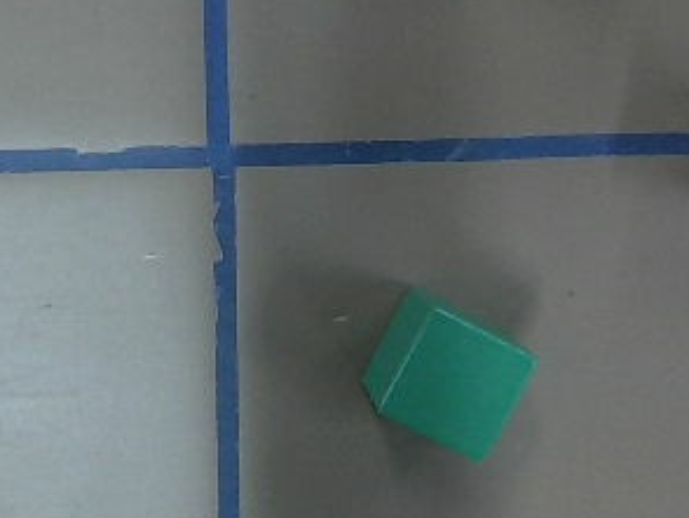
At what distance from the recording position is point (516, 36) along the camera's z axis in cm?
48.3

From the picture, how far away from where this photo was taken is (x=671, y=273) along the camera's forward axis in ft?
1.678

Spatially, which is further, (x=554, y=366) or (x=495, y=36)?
(x=554, y=366)

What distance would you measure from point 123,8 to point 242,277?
13.0cm

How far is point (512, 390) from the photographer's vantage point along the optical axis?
0.465 meters

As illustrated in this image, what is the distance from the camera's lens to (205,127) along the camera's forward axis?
0.478 meters

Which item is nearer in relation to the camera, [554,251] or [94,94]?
[94,94]

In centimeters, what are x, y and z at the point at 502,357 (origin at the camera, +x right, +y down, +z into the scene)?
(6.4, 4.0, 46.1)

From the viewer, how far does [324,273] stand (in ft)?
1.632

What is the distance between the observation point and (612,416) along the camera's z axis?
0.525 metres

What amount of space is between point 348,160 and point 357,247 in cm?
3.9

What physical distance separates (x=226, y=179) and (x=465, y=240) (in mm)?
111

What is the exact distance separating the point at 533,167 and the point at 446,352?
0.097 metres

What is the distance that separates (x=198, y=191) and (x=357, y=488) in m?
0.159

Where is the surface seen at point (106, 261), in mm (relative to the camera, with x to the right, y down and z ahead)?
(-106, 1, 485)

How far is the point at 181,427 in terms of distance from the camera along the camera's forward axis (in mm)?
506

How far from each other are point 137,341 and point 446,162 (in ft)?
0.526

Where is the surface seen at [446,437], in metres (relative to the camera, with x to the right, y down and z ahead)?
(0.042, 0.074, 0.471)

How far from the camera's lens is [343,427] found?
51.5cm

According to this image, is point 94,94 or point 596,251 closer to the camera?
point 94,94

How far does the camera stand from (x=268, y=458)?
0.514m
